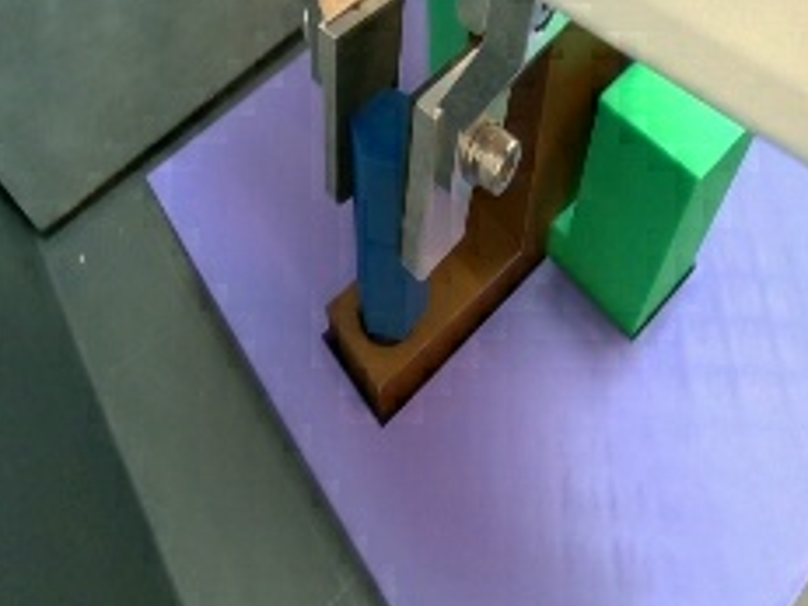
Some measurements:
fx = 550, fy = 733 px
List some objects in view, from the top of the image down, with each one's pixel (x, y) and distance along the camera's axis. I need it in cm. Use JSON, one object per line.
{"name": "brown block", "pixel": [554, 99], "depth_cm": 13.8}
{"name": "green block", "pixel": [659, 166], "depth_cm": 13.5}

